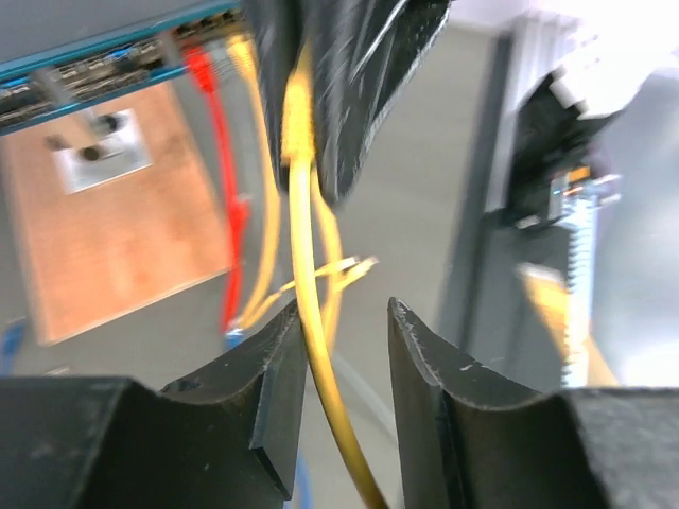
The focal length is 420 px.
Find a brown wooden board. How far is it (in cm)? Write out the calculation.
Position in the image: (114, 246)
Opposite edges: (18, 243), (208, 179)
Span in the image = √((208 − 18)² + (243 − 179)²) = 200 px
Actual span ≈ 23.2 cm
Depth = focal length × actual span / span in the image = 420 × 23.2 / 200 = 48.7 cm
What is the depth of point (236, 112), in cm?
57.7
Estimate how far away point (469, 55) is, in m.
0.646
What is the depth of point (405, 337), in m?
0.106
